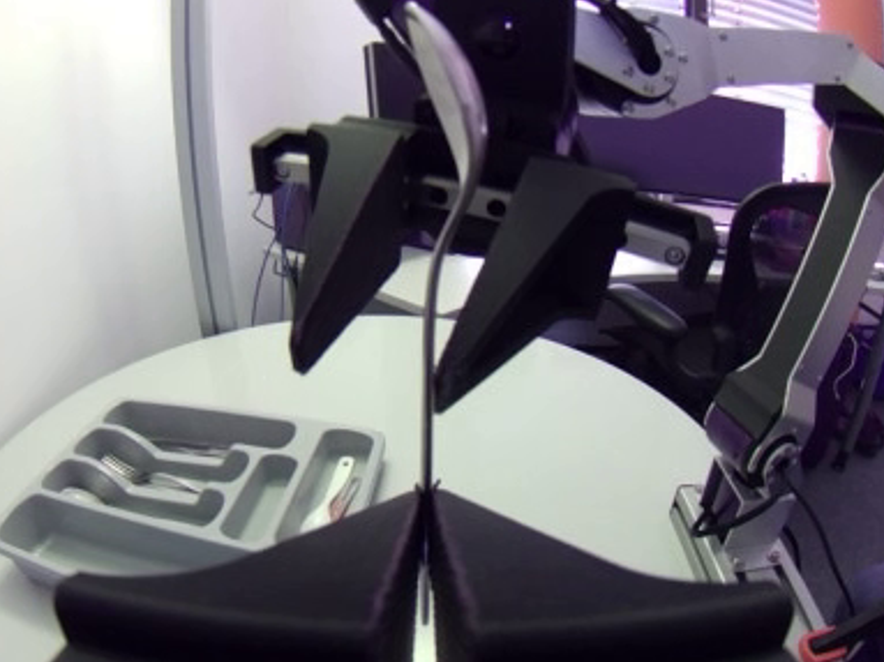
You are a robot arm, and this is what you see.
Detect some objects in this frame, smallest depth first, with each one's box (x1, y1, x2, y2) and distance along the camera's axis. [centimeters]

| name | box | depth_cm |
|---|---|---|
| black computer monitor | [365, 44, 785, 203] | 163.9 |
| black office chair | [607, 182, 829, 422] | 168.1 |

